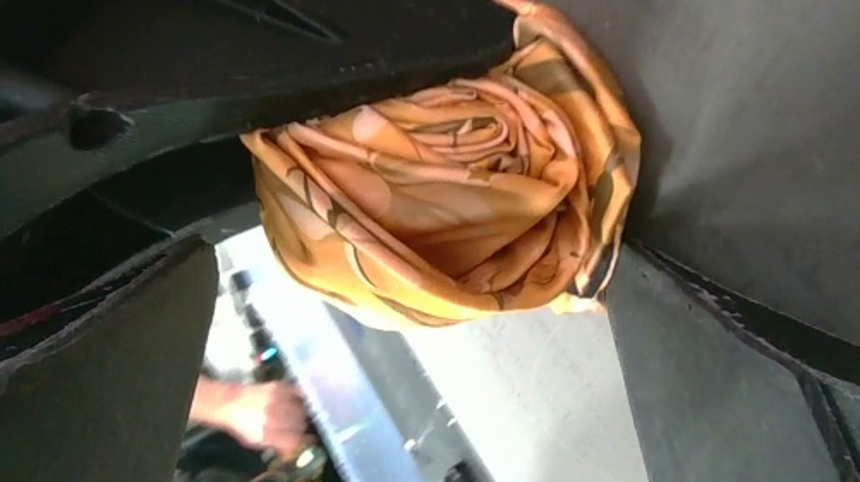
Operator: Are my finger tips less than 3 in off from the fabric at (x=459, y=201)?
Robot: Yes.
